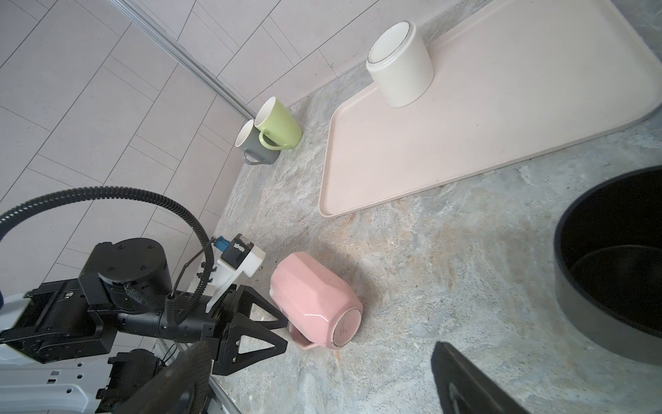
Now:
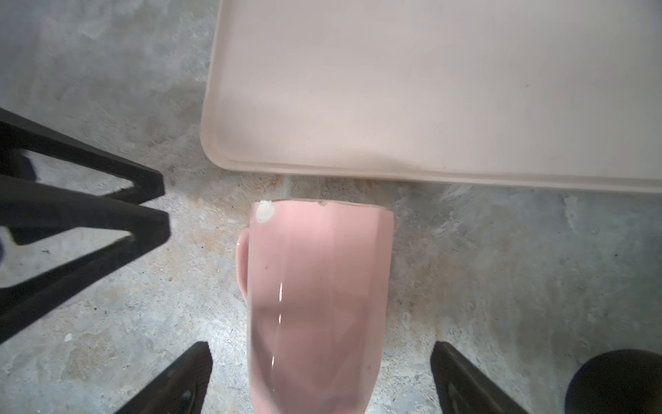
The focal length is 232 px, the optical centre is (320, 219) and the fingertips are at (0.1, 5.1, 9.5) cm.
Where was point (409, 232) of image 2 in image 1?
[423, 219]
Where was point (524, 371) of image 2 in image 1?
[518, 280]
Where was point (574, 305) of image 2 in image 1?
[545, 228]
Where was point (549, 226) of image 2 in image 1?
[512, 187]
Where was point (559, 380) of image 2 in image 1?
[547, 280]
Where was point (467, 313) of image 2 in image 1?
[468, 253]
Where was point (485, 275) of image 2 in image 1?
[476, 228]
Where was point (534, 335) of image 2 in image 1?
[520, 255]
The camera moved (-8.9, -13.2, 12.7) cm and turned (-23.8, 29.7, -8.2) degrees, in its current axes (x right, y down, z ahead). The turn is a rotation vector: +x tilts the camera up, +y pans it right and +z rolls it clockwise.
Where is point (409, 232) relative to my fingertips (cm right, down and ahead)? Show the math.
Match in image 1: (423, 219)
Lens distortion: small
With the camera's turn undone = (423, 219) rotated by (23.8, -29.7, 8.2) degrees = (304, 126)
Shift in y = 126 − 232 = -106 px
Pixels from centre = 126 − 219 = -93 px
Depth = (focal length × move down − pixels from centre × move ahead) / shift = (232 × (-13.2) − (-93) × 12.7) / (-106) = (-3062.4 − (-1181.1)) / (-106) = -1881.3 / (-106) = 17.7 cm
Right of the camera = (x − centre x) × depth / focal length = (409 − 320) × 17.7 / 232 = 6.8 cm
Down from the camera = (y − centre y) × depth / focal length = (232 − 219) × 17.7 / 232 = 1.0 cm
From the fingertips = (right, down, depth) − fingertips = (6.8, 1.0, 17.7) − (0.1, 5.1, 9.5) = (6.7, -4.1, 8.2) cm
Would the fingertips close on that exact spot? no
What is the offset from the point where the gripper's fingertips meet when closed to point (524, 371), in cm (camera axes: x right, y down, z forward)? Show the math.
Match in image 1: (518, 280)
Lens distortion: small
With the camera's turn undone = (518, 280) rotated by (23.8, -29.7, 8.2) degrees = (359, 191)
Shift in y = 191 − 371 = -180 px
Pixels from centre = 191 − 219 = -28 px
Depth = (focal length × move down − pixels from centre × move ahead) / shift = (232 × (-13.2) − (-28) × 12.7) / (-180) = (-3062.4 − (-355.6)) / (-180) = -2706.8 / (-180) = 15.0 cm
Right of the camera ≈ 13.3 cm
Down from the camera ≈ 9.2 cm
From the fingertips = (right, down, depth) − fingertips = (13.3, 9.2, 15.0) − (0.1, 5.1, 9.5) = (13.2, 4.1, 5.5) cm
Would the fingertips close on that exact spot? no
